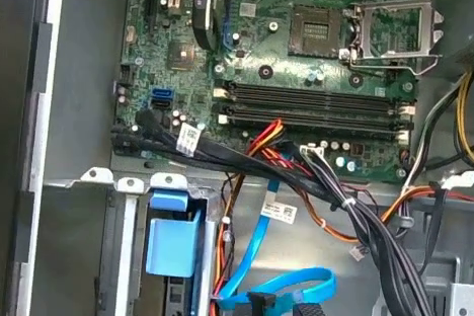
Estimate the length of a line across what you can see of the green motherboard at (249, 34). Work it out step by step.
Real size ≈ 24.4 cm
Opposite edges: (126, 20), (427, 54)
Apparent size = √((427 − 126)² + (54 − 20)²) = 303 px
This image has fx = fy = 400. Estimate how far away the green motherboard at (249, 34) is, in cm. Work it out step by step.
Depth = focal length × real size / apparent size = 400 × 24.4 / 303 = 32.2 cm
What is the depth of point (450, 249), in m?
0.25
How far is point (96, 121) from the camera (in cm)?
29.0
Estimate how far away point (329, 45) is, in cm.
33.3
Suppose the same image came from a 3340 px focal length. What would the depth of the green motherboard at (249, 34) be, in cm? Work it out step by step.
Depth = focal length × real size / apparent size = 3340 × 24.4 / 303 = 269.0 cm
